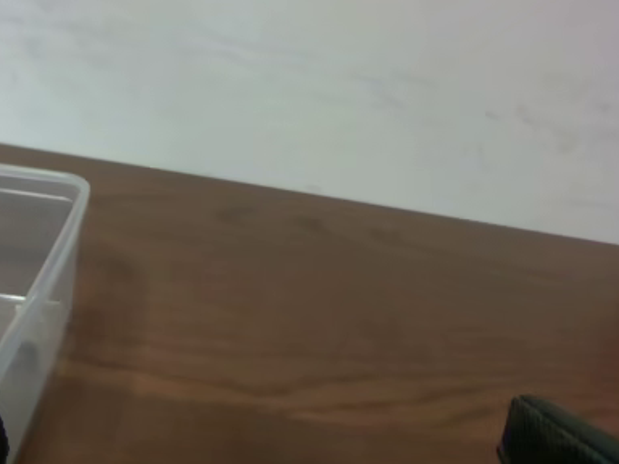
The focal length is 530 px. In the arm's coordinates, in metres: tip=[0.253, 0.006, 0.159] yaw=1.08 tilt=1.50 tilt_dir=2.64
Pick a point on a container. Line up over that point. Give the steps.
Container: pixel (44, 284)
Going straight down, the gripper lands: below the picture
Offset right in the picture ≈ -0.088 m
Offset up in the picture ≈ 0.139 m
Picture right, in the arm's axes = (cos(yaw), sin(yaw)) = (cos(1.08), sin(1.08)) = (0.471, 0.882)
Picture up, in the arm's axes = (-sin(yaw), cos(yaw)) = (-0.882, 0.471)
Move = offset right × picture right + offset up × picture up = -0.088 × (0.471, 0.882) + 0.139 × (-0.882, 0.471) = (-0.164, -0.012) m
New position = tip + move = (0.253, 0.006) + (-0.164, -0.012) = (0.089, -0.006) m
Distance to move = √((-0.164)² + (-0.012)²) = 0.164 m
Lined up before the move (within 0.02 m)? 0.164 ≥ 0.02, so no
